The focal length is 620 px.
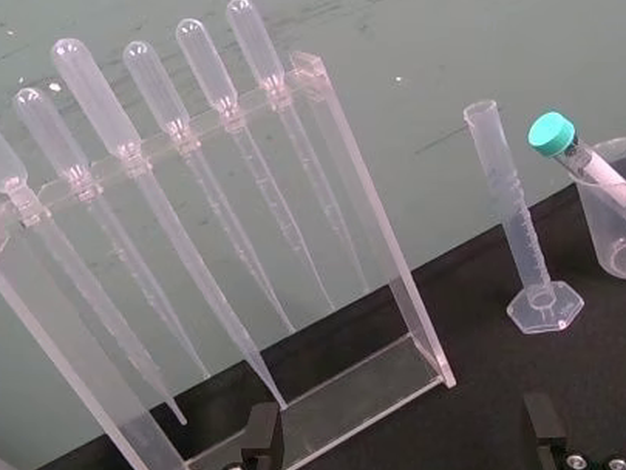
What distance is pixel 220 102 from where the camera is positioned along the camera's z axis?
276 millimetres

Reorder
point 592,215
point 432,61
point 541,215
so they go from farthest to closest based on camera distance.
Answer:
point 432,61, point 541,215, point 592,215

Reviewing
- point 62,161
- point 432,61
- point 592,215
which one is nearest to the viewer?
point 62,161

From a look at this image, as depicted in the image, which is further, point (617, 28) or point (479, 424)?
point (617, 28)

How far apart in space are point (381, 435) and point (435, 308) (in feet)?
0.309

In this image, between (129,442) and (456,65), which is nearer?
(129,442)

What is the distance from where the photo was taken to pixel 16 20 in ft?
1.755

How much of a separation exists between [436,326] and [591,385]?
0.103 meters

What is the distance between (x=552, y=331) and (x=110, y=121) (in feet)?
0.770

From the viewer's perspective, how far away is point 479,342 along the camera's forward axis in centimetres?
33.2

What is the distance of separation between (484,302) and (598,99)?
0.439m

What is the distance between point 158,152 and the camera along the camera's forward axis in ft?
0.922

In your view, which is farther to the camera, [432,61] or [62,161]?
[432,61]

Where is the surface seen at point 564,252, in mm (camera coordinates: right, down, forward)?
(152, 11, 359)

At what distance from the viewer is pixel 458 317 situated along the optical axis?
0.359m

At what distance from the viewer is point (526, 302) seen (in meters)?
0.323

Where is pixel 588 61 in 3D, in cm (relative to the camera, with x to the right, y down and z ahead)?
(31.1, -19.7, 65.4)

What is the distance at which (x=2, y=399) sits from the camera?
0.666 metres

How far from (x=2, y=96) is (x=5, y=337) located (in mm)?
237

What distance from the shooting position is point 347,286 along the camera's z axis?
676 millimetres

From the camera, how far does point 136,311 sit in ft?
2.107

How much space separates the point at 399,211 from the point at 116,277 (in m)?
0.297

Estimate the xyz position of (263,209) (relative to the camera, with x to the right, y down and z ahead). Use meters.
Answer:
(-0.048, -0.026, 0.623)
